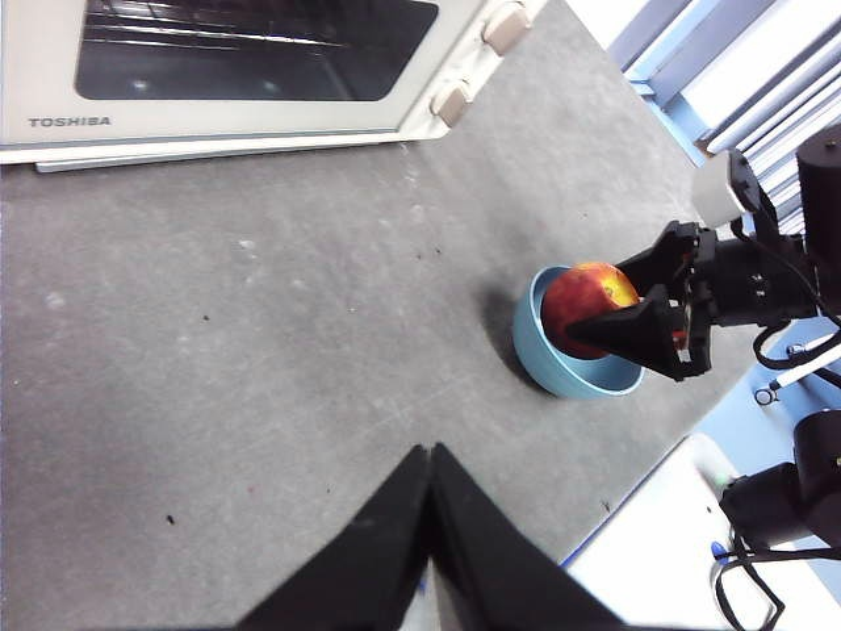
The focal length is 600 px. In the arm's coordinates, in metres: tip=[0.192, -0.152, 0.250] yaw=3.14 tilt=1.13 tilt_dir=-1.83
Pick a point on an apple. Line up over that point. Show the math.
Apple: pixel (588, 295)
Going straight down, the gripper lands: below the picture
Error right in the picture: about 0.215 m
Error up in the picture: about 0.254 m
Picture right, in the arm's axes = (cos(yaw), sin(yaw)) = (cos(3.14), sin(3.14)) = (-1.000, 0.002)
Picture up, in the arm's axes = (-sin(yaw), cos(yaw)) = (-0.002, -1.000)
Move = error right * picture right + error up * picture up = 0.215 * (-1.000, 0.002) + 0.254 * (-0.002, -1.000) = (-0.216, -0.254) m
Target = tip + move = (0.192, -0.152) + (-0.216, -0.254) = (-0.024, -0.406) m
Length of the move = sqrt((-0.216)^2 + (-0.254)^2) = 0.333 m
Lined up already (within 0.02 m)? 0.333 >= 0.02, so no
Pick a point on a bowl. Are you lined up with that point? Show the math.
Bowl: pixel (557, 370)
Going straight down, the gripper lands: below the picture
Error right in the picture: about 0.203 m
Error up in the picture: about 0.202 m
Picture right, in the arm's axes = (cos(yaw), sin(yaw)) = (cos(3.14), sin(3.14)) = (-1.000, 0.002)
Picture up, in the arm's axes = (-sin(yaw), cos(yaw)) = (-0.002, -1.000)
Move = error right * picture right + error up * picture up = 0.203 * (-1.000, 0.002) + 0.202 * (-0.002, -1.000) = (-0.203, -0.202) m
Target = tip + move = (0.192, -0.152) + (-0.203, -0.202) = (-0.011, -0.354) m
Length of the move = sqrt((-0.203)^2 + (-0.202)^2) = 0.286 m
Lined up (within 0.02 m)? 0.286 >= 0.02, so no
